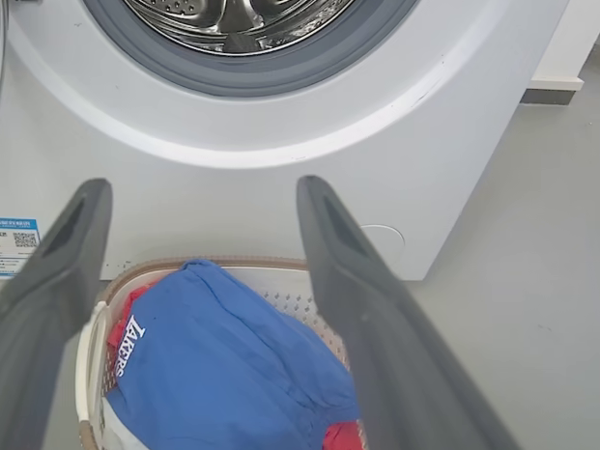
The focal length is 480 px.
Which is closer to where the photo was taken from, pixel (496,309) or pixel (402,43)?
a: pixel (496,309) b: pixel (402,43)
b
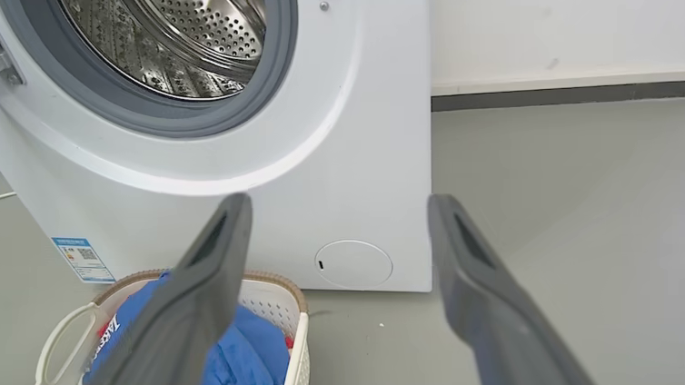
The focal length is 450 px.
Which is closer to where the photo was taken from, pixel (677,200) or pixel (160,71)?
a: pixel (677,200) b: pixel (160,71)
b
